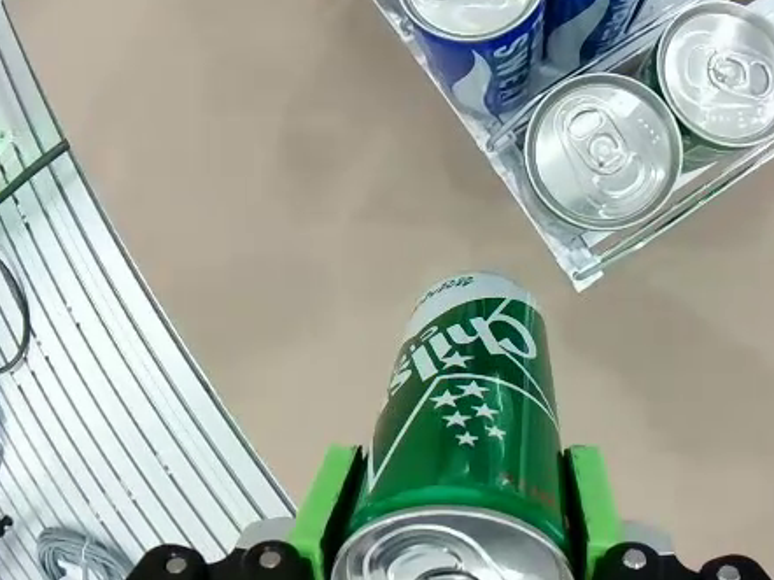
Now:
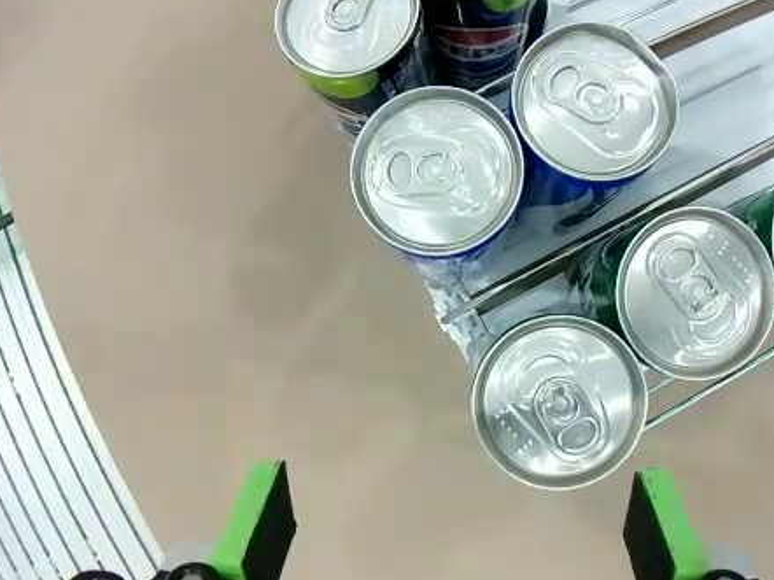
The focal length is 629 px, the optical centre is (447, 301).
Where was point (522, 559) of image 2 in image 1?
[586, 384]
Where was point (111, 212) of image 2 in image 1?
[161, 111]
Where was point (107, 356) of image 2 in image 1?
[169, 243]
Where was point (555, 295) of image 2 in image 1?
hidden
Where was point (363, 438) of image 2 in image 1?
[423, 280]
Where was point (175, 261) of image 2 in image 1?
[228, 143]
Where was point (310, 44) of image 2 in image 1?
out of view
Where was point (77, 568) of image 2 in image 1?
[150, 486]
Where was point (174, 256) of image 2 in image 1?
[226, 139]
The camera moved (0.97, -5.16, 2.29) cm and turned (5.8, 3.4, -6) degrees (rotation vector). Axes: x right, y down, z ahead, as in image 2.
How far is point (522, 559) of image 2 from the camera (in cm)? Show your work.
Same point in image 1: (586, 384)
Lens distortion: too large to triangulate
Depth ≈ 32.0 cm
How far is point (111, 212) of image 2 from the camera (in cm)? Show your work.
Same point in image 1: (161, 111)
Lens distortion: too large to triangulate
Depth ≈ 33.9 cm
